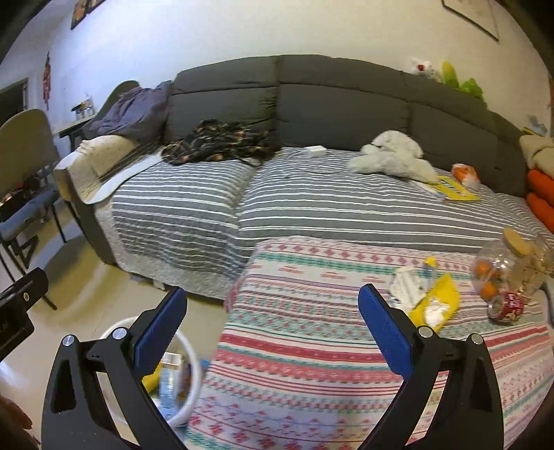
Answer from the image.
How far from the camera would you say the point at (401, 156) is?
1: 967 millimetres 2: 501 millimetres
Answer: 2
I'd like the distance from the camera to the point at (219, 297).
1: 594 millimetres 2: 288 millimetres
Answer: 1
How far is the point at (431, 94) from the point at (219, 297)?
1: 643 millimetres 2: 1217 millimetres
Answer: 2
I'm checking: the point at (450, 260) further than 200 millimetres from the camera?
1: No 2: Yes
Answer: 2
